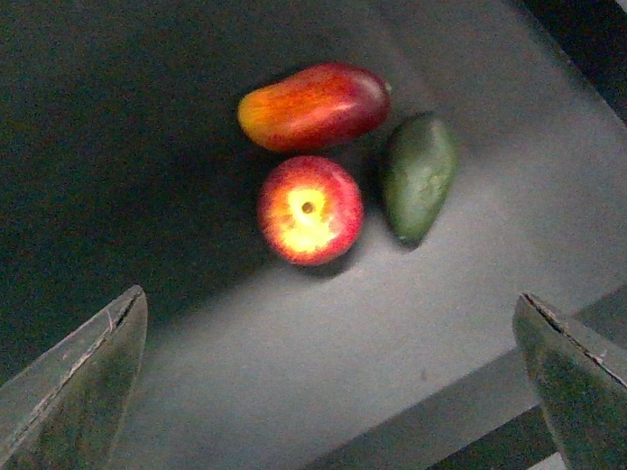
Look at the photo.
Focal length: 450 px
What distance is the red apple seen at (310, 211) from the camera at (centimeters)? around 29.9 centimeters
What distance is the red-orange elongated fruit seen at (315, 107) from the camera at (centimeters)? around 33.0 centimeters
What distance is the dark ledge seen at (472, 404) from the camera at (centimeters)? around 32.2 centimeters
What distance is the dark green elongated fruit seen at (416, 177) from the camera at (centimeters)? around 31.5 centimeters
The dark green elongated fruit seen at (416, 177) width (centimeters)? around 5.2 centimeters
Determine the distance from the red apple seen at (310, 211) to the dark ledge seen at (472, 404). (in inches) around 7.3 inches
